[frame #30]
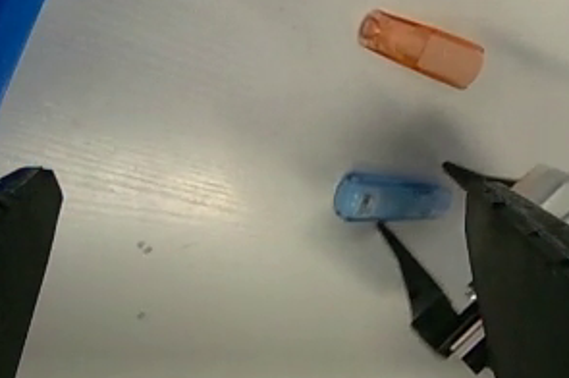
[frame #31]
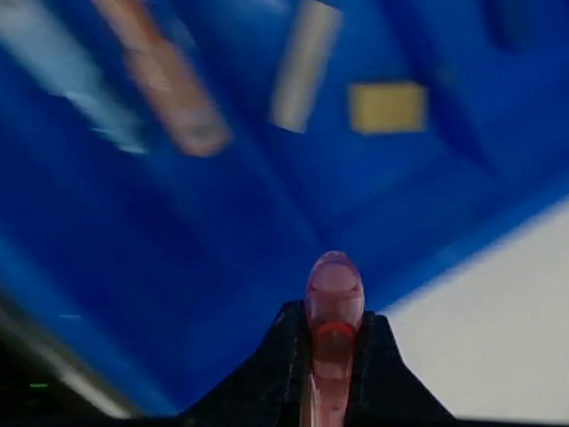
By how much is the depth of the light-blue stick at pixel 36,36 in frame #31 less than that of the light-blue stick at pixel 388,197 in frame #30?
21.2 centimeters.
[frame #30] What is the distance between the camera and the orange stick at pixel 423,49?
39.4 centimeters.
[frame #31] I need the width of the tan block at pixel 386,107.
2.3 centimeters.
